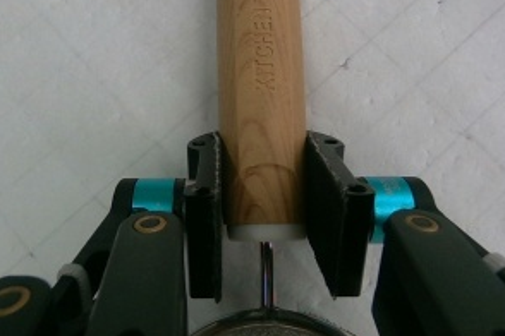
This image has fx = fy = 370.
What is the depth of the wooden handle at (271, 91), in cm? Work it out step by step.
Actual span ≈ 2.0 cm
Edge pixels: (221, 93), (303, 90)
Span in the image = √((303 - 221)² + (93 - 90)²) = 82 px
Depth = focal length · actual span / span in the image = 370 · 2.0 / 82 = 9.0 cm
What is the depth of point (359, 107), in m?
0.111
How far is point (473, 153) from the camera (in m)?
0.108
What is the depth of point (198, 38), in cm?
11.7
